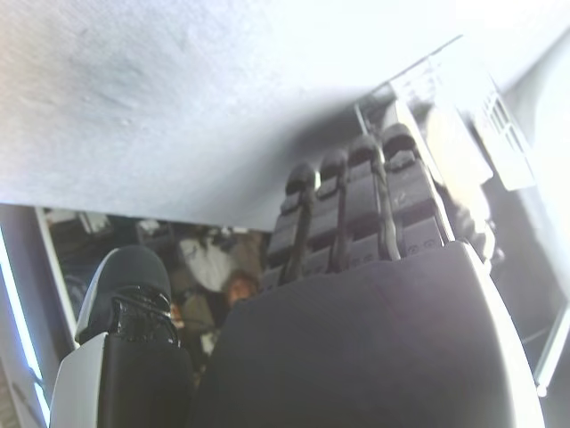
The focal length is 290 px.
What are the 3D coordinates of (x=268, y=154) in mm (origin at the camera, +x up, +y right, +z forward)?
(91, -45, 366)

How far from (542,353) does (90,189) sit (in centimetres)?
75.3

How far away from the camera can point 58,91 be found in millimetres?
173

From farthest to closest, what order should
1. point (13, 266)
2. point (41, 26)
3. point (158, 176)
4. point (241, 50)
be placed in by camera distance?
1. point (13, 266)
2. point (158, 176)
3. point (241, 50)
4. point (41, 26)

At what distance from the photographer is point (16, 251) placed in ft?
1.472

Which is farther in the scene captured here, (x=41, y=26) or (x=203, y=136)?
(x=203, y=136)

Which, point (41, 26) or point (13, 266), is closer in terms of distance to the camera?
point (41, 26)

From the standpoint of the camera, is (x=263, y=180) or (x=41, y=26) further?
(x=263, y=180)

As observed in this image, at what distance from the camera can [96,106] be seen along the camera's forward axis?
0.195 meters

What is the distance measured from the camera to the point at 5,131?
181mm

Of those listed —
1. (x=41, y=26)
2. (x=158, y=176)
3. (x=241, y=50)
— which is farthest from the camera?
(x=158, y=176)

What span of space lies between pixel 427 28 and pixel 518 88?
0.350m

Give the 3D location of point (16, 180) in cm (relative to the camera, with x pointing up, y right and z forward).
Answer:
(3.7, -22.6, 22.4)

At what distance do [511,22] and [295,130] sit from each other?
259 millimetres

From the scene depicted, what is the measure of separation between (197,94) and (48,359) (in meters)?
0.458

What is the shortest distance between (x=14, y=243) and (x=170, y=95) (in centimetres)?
44.7

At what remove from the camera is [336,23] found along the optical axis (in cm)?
21.5

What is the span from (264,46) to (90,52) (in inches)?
4.24

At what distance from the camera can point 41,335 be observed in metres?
0.427

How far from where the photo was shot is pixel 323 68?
0.839ft

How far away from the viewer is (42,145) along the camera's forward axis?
20.5 centimetres

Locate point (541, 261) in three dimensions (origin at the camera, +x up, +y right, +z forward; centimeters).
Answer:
(-7.0, 48.9, 59.8)

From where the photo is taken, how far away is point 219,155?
322 mm
